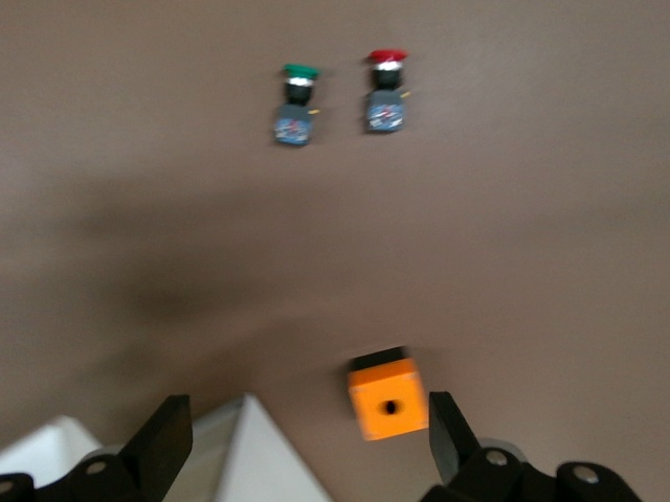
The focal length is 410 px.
- Please tell me the depth of pixel (260, 294) as seen from the camera. Answer in a sentence.
- In camera coordinates, pixel (260, 294) has a depth of 49.8 centimetres.
- Range to pixel (76, 152)? Answer in a sentence.
- The range from the camera to pixel (76, 152) is 45.1 centimetres.
- For my depth test, please say which of pixel (432, 247) and pixel (388, 115) is the farther object. Answer in a sentence.
- As for pixel (432, 247) and pixel (388, 115), the farther away is pixel (432, 247).
- Pixel (444, 157) is less than 100 centimetres from camera, true? Yes or no?
- yes
- Estimate the camera's range to pixel (153, 66). Answer in a sentence.
- The depth of pixel (153, 66) is 42.8 centimetres.
- depth of pixel (409, 153)
Answer in a sentence.
- Seen from the camera, pixel (409, 153) lies at a depth of 45.3 centimetres.
- How far does pixel (153, 66) sit from pixel (388, 115)? Answer in a sentence.
- The vector from pixel (388, 115) to pixel (153, 66) has a length of 25.6 centimetres.
